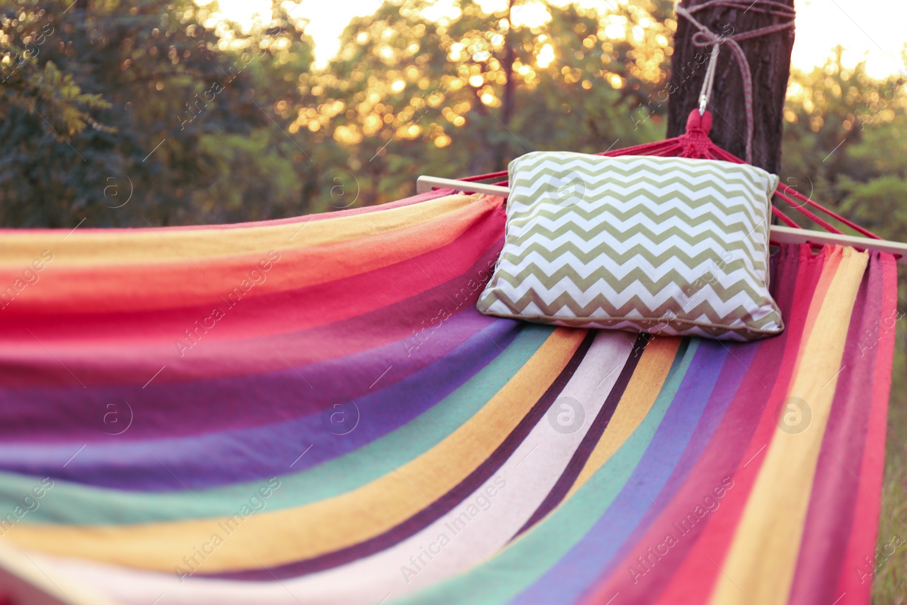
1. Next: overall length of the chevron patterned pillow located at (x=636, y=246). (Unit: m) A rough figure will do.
0.4
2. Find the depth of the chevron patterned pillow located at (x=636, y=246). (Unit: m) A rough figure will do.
1.5
